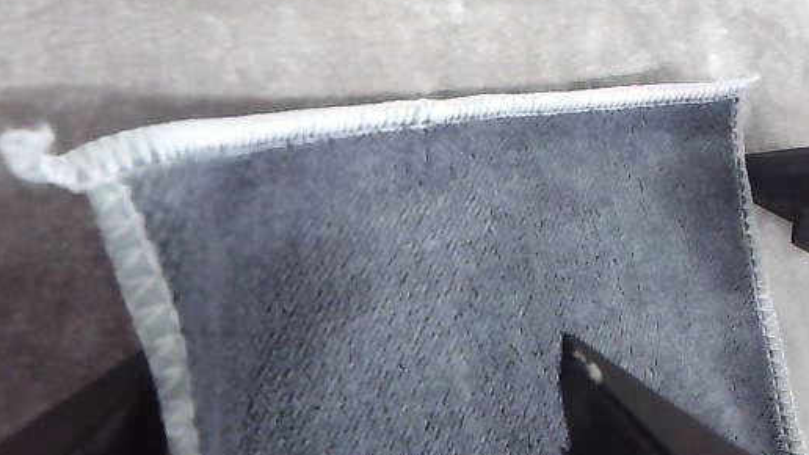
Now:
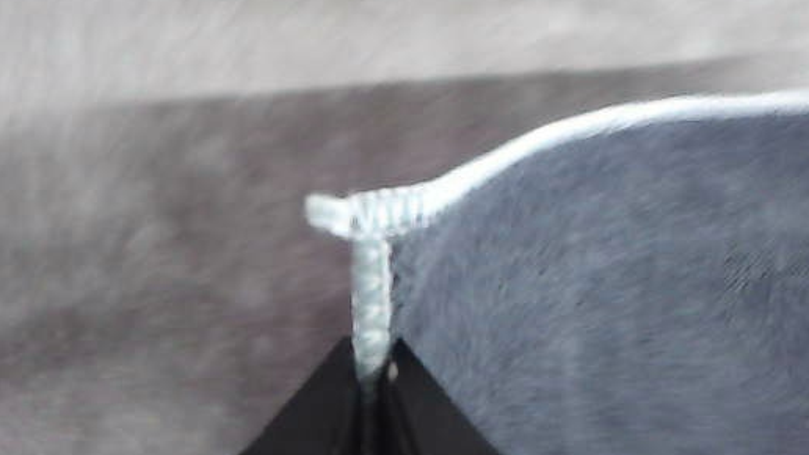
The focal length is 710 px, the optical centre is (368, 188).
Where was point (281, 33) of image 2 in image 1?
[109, 26]
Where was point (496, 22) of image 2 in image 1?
[371, 14]
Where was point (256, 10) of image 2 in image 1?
out of view
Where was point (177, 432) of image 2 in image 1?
out of view
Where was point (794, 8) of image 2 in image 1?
out of view
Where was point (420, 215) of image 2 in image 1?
moved
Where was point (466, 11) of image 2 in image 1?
[337, 1]
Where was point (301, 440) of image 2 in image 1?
on the gripper
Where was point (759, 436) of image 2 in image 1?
hidden
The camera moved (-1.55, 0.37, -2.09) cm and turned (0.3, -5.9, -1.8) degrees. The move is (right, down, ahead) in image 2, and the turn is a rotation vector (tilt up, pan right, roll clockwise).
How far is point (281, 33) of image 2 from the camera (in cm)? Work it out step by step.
In image 1: (109, 26)
Lens distortion: small
Without the rotation = (109, 26) rotated by (-0.3, 5.9, 1.8) degrees = (194, 28)
Disparity in x = 194 − 281 = -87 px
Pixels from centre = 194 − 368 = -174 px
Depth = (focal length × move right − pixels from centre × move ahead) ÷ disparity = (710 × (-1.55) − (-174) × (-2.09)) ÷ (-87) = (-1100.5 − 363.66) ÷ (-87) = -1464.16 ÷ (-87) = 16.8 cm
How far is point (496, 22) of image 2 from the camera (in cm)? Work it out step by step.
In image 1: (371, 14)
Lens distortion: small
Without the rotation = (371, 14) rotated by (-0.3, 5.9, 1.8) degrees = (450, 18)
Disparity in x = 450 − 496 = -46 px
Pixels from centre = 450 − 368 = 82 px
Depth = (focal length × move right − pixels from centre × move ahead) ÷ disparity = (710 × (-1.55) − 82 × (-2.09)) ÷ (-46) = (-1100.5 − (-171.38)) ÷ (-46) = -929.12 ÷ (-46) = 20.2 cm
